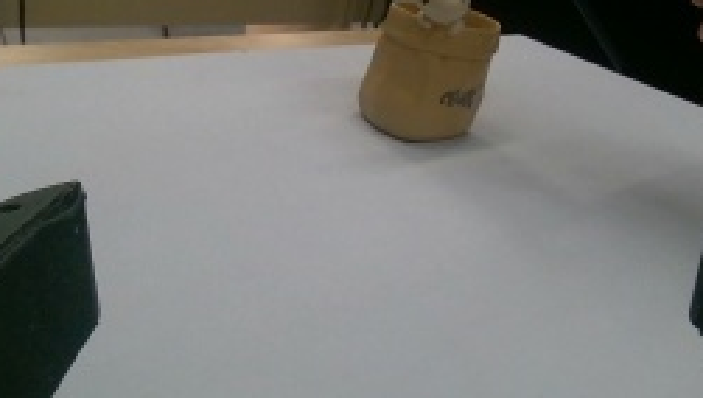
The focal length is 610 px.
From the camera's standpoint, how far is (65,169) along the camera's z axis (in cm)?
29.2

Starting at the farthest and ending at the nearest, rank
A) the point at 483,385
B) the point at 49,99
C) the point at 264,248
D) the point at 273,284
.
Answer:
the point at 49,99, the point at 264,248, the point at 273,284, the point at 483,385

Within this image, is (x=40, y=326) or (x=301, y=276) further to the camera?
(x=301, y=276)

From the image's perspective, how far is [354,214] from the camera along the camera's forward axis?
31.0 cm

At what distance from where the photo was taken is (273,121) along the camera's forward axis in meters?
0.39

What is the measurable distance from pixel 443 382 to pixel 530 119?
1.033ft

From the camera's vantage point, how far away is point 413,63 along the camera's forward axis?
1.248 ft

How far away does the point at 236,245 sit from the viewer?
0.27 metres

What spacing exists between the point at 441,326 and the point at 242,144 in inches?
6.58

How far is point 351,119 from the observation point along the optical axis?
418 mm

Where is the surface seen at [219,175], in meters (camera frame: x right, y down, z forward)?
(-0.070, -0.012, 0.319)

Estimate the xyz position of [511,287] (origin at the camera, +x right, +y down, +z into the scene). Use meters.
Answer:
(0.073, 0.041, 0.282)

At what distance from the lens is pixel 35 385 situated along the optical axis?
0.07 metres

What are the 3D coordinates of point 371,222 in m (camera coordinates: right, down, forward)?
(0.010, 0.012, 0.306)

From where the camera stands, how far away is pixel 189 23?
1727 mm

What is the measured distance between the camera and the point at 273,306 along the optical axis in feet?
0.78

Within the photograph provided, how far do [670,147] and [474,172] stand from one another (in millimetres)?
211

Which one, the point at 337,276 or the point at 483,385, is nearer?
the point at 483,385

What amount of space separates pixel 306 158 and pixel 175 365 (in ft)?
0.56

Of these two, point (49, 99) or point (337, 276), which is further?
point (49, 99)

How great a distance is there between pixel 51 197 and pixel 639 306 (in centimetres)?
27.5

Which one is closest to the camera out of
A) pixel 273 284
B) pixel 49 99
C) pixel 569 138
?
pixel 273 284

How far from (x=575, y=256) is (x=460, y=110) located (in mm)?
131
